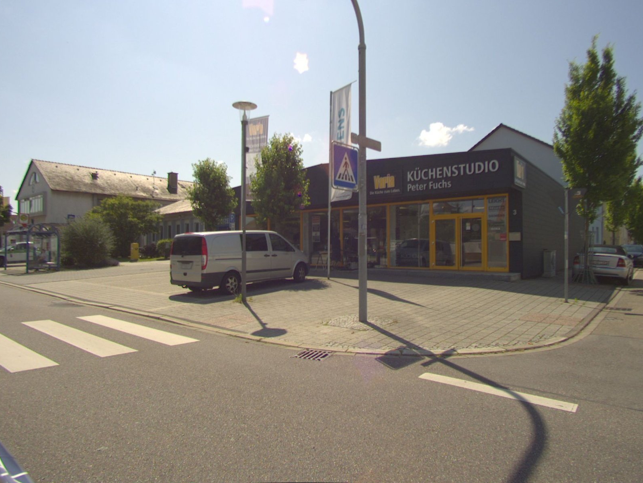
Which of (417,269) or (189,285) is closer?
(189,285)

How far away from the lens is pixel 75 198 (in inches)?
1744

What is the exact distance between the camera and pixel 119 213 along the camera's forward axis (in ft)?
115

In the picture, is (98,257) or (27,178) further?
(27,178)

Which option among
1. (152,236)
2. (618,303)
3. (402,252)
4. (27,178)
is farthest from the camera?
(27,178)

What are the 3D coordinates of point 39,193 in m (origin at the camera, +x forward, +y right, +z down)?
(43.65, -31.64, -5.19)

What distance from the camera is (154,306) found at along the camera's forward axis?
10.1 m

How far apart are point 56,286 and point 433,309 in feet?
45.6

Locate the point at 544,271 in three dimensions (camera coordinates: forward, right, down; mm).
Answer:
(17289, 9380, 1233)

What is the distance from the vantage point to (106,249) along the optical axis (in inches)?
985

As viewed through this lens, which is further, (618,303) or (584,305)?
(618,303)

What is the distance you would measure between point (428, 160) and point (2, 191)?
42.7 m

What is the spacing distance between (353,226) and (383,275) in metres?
8.50

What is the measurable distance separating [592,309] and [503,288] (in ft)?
9.65

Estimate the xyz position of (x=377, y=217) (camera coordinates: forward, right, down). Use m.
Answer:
(24.09, 3.36, -1.38)

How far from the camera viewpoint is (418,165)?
15383mm

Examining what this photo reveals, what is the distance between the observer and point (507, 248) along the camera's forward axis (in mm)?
14777

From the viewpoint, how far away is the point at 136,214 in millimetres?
34092

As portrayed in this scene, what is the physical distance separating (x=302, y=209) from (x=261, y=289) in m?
3.95

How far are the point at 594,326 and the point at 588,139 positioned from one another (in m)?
8.18

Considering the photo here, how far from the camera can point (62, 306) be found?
10.7 metres

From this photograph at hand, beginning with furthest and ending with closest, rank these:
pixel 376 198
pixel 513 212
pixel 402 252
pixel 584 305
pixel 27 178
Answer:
pixel 27 178
pixel 402 252
pixel 376 198
pixel 513 212
pixel 584 305

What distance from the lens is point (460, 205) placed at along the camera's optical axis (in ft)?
59.2
